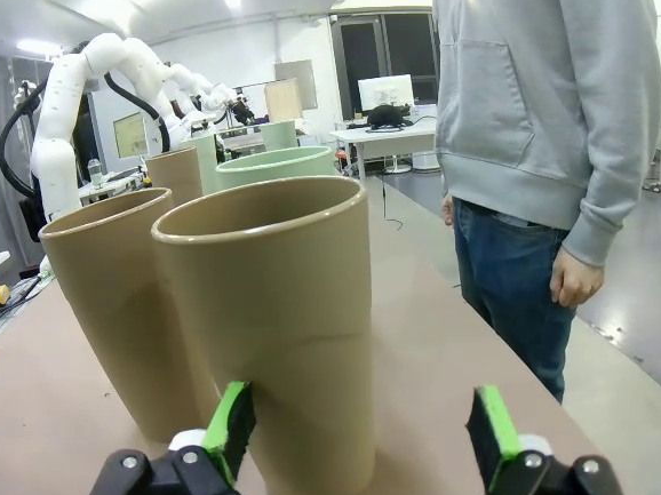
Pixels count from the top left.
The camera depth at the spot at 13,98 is 3.47 meters.
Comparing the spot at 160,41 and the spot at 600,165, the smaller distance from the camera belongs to the spot at 600,165.
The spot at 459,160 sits 0.66 meters from the camera.
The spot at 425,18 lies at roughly 6.07 meters from the camera.
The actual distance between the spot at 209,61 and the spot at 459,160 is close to 5.92 meters.
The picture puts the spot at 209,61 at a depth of 5.55 meters.
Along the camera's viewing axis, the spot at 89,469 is 0.23 meters out.
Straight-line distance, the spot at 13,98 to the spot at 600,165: 5.25 meters.
